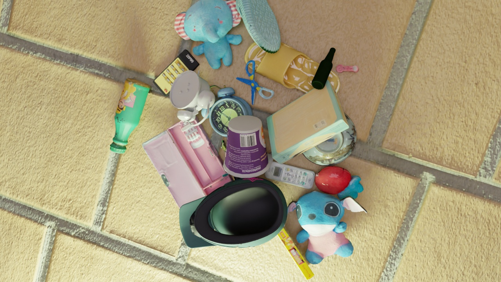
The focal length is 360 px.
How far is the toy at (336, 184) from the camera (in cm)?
94.6
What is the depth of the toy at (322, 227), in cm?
94.3
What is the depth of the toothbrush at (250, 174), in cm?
97.8
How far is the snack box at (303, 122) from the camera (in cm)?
88.6
